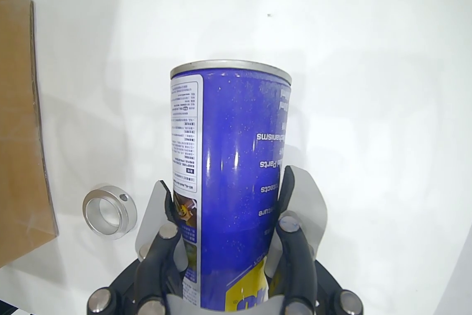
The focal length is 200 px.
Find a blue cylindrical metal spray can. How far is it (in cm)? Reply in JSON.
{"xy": [230, 139], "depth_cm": 7.8}
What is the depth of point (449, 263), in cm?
14.9
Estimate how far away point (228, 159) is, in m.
0.08
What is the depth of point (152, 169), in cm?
17.5
